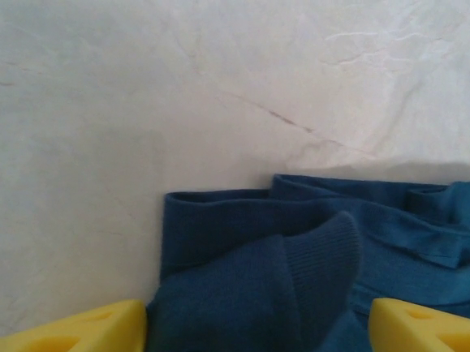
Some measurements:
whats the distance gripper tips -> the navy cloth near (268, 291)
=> Estimated at 1.0 centimeters.
